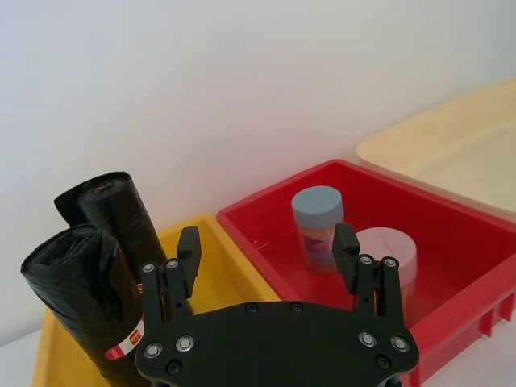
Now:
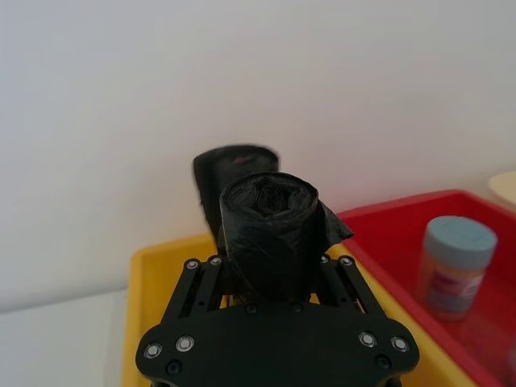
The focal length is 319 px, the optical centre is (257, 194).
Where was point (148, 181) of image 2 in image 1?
[49, 222]
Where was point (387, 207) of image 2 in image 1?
[273, 190]
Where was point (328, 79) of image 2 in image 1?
[188, 95]
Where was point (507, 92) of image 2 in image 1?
[360, 66]
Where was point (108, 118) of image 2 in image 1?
out of view
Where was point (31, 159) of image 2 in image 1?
out of view
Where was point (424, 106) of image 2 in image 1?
[287, 95]
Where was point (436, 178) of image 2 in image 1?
[322, 152]
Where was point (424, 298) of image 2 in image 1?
[309, 260]
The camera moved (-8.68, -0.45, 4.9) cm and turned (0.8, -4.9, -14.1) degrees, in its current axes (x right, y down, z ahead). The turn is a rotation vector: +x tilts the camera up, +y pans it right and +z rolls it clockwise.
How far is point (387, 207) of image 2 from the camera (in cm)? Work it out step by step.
In image 1: (273, 190)
Lens distortion: small
With the camera's turn undone = (273, 190) rotated by (-0.8, 4.9, 14.1) degrees = (300, 202)
Disparity in x = 300 - 387 = -87 px
Pixels from centre = 300 - 257 = 43 px
Depth = (focal length × move right - pixels from centre × move ahead) / disparity = (319 × (-8.68) - 43 × 4.9) / (-87) = (-2768.92 - 210.7) / (-87) = -2979.62 / (-87) = 34.2 cm
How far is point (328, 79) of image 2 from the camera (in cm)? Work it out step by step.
In image 1: (188, 95)
Lens distortion: small
With the camera's turn undone = (188, 95) rotated by (-0.8, 4.9, 14.1) degrees = (241, 91)
Disparity in x = 241 - 328 = -87 px
Pixels from centre = 241 - 257 = -16 px
Depth = (focal length × move right - pixels from centre × move ahead) / disparity = (319 × (-8.68) - (-16) × 4.9) / (-87) = (-2768.92 - (-78.4)) / (-87) = -2690.52 / (-87) = 30.9 cm
